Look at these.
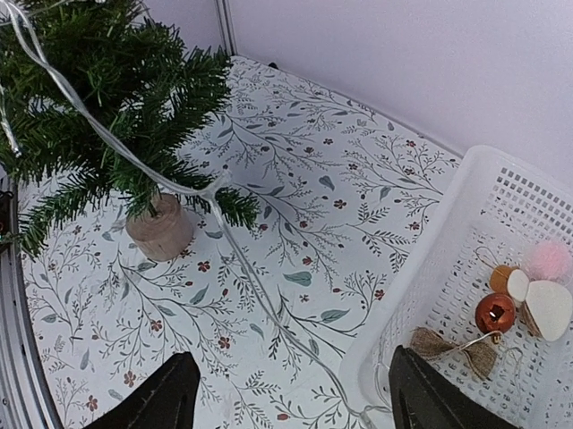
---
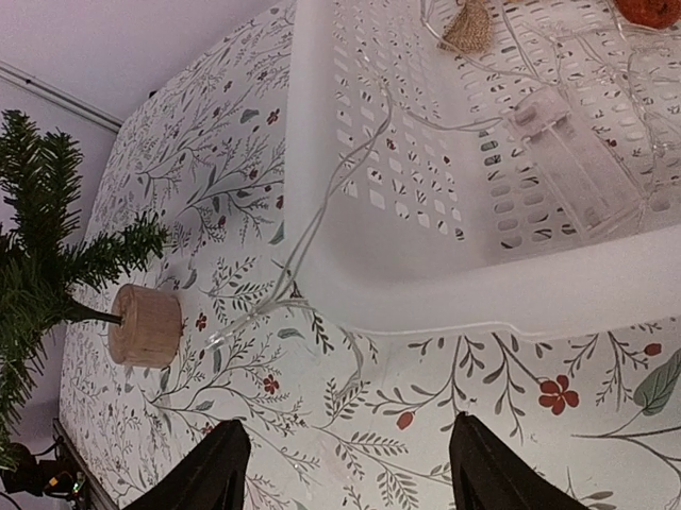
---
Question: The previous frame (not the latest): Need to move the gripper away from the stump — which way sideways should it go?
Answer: right

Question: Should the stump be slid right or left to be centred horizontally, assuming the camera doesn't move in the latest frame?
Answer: right

